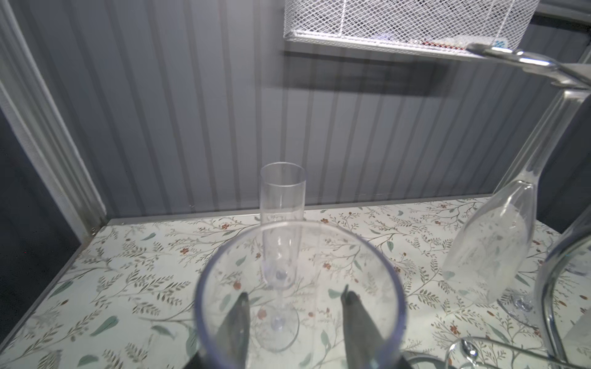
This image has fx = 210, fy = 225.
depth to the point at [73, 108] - 38.0 centimetres
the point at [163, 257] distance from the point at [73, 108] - 30.4 centimetres
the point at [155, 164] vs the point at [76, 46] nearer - the point at [76, 46]
